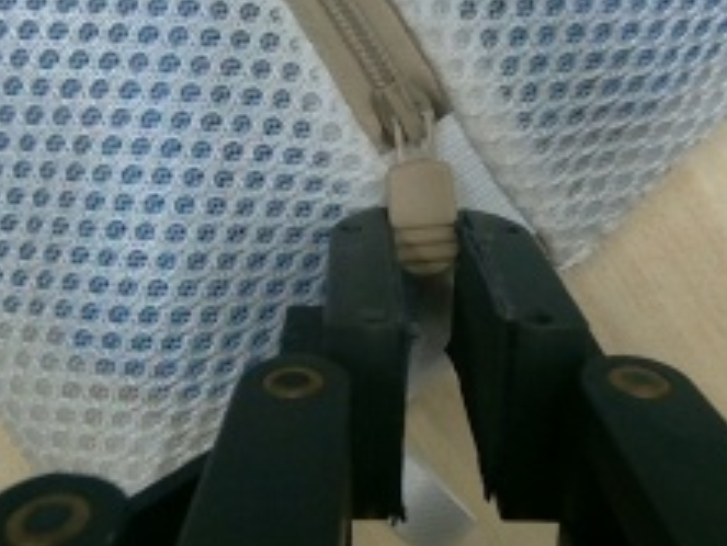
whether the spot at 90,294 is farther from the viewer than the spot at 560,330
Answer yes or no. Yes
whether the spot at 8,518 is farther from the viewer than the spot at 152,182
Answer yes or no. No
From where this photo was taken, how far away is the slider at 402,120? 10.0 cm
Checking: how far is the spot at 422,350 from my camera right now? 10.7 cm
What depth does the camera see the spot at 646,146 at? 10.5 cm
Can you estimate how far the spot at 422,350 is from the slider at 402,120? 3.4 cm
